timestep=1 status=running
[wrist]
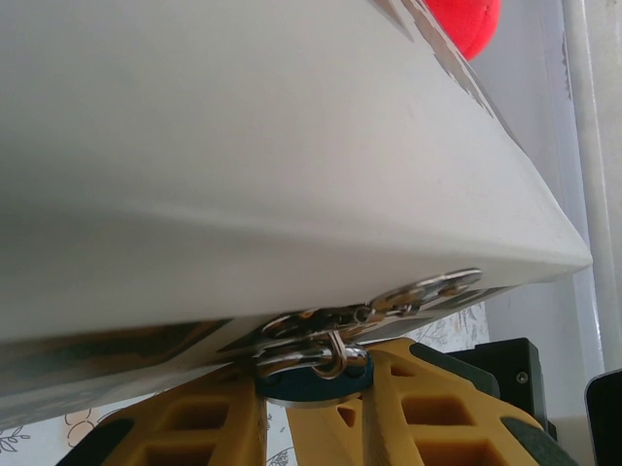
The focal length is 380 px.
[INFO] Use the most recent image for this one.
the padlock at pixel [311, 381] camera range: 8.5 cm.
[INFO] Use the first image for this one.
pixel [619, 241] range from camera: 53.0 cm.
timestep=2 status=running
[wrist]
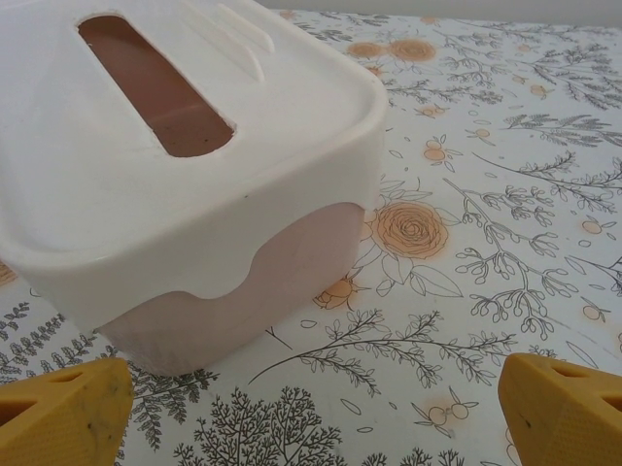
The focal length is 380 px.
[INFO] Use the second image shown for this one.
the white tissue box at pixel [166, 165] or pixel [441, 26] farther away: Pixel [441, 26].
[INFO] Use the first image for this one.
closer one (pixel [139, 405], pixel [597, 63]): Pixel [139, 405].
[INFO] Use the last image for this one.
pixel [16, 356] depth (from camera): 16.6 cm.
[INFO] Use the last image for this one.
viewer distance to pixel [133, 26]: 18.0 cm.
